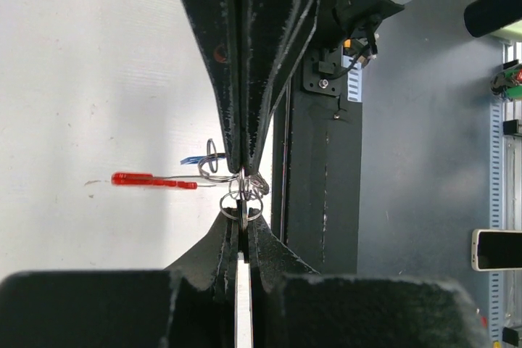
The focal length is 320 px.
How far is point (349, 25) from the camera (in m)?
0.415
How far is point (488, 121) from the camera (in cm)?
63.5
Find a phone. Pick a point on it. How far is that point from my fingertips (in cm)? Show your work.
Where the fingertips would meet: at (244, 215), depth ≈ 14.9 cm
Phone: at (498, 244), depth ≈ 62.0 cm
Forward = object depth - fingertip depth = 62.0 - 14.9 = 47.1 cm
Right of the fingertips ≈ 50.2 cm
Down from the fingertips ≈ 11.7 cm
Straight-line distance = √(forward² + right² + down²) = √(47.1² + 50.2² + 11.7²) = 69.8 cm
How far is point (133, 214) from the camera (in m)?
0.382
